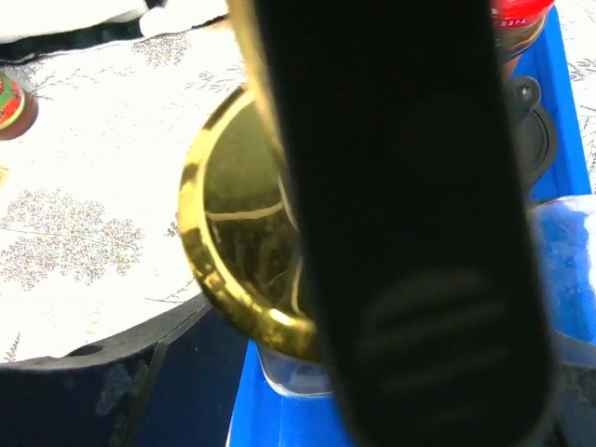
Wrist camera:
[request] Are my fingertips within 40 cm of the blue tray at (277, 421)? Return JSON.
[reply] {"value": true}
